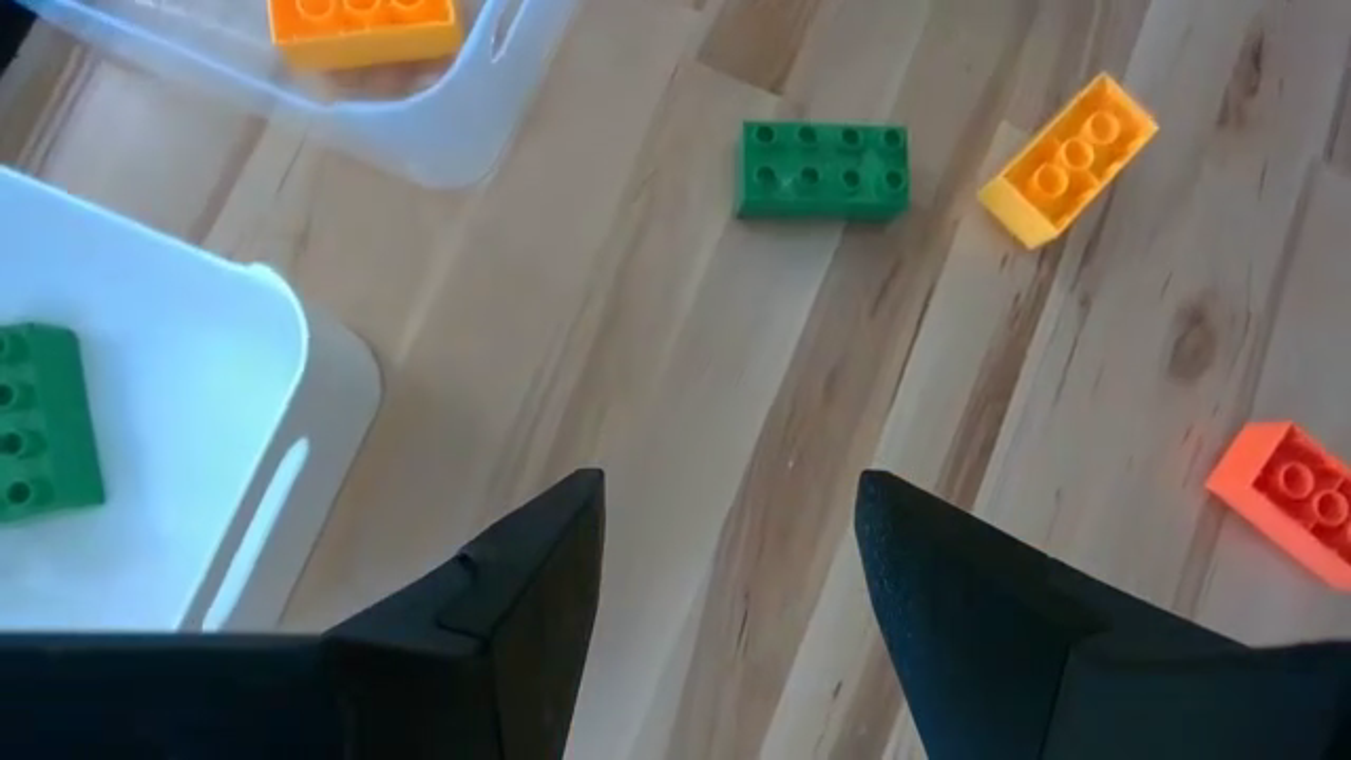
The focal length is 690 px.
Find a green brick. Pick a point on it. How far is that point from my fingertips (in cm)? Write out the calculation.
Where the fingertips would meet: pixel (743, 505), depth ≈ 11.0 cm
Green brick: pixel (43, 419), depth ≈ 22.7 cm
Forward = object depth − fingertip depth = 22.7 − 11.0 = 11.7 cm
Right of the fingertips ≈ -22.3 cm
Down from the fingertips ≈ -0.8 cm
Distance = √(forward² + right² + down²) = √(11.7² + (-22.3)² + (-0.8)²) = 25.2 cm
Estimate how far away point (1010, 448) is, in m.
0.27
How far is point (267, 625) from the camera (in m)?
0.23
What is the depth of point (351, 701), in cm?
3.7
